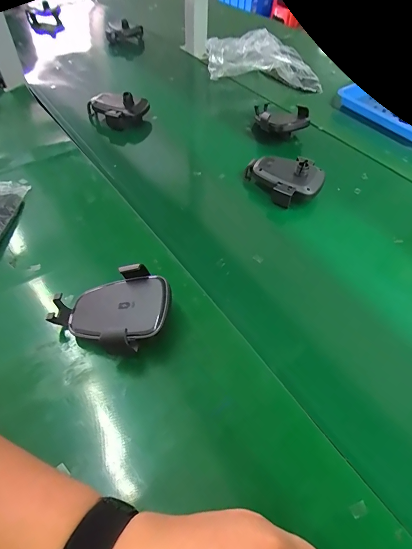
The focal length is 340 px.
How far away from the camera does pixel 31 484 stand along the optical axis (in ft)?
0.64

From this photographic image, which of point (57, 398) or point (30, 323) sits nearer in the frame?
point (57, 398)

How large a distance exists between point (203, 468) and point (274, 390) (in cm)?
9.1

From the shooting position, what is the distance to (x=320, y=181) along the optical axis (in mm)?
499

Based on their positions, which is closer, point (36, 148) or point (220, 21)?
point (36, 148)

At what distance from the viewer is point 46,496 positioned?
0.614 ft

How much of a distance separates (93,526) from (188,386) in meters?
0.15

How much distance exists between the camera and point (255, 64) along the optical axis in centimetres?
77.1

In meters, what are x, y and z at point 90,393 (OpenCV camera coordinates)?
(-0.104, 0.107, 0.310)

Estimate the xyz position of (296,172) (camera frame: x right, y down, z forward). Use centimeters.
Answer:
(13.1, -14.8, 49.6)

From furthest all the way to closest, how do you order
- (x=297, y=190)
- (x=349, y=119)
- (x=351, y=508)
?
1. (x=349, y=119)
2. (x=297, y=190)
3. (x=351, y=508)

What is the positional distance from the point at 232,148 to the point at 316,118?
363 millimetres

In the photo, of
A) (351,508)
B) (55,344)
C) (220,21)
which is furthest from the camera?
(220,21)

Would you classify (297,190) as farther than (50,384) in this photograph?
Yes

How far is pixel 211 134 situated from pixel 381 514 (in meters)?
0.98

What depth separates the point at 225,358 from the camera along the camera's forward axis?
337mm

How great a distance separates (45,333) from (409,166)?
59.9 centimetres

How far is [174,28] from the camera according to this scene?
103.0cm

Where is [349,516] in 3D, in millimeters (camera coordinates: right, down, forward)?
(109, 184, 261)

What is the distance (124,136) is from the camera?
0.69 meters

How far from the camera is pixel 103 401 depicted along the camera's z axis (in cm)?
30.5

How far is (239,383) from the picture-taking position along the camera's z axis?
1.049ft

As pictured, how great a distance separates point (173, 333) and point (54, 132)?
1.566 feet
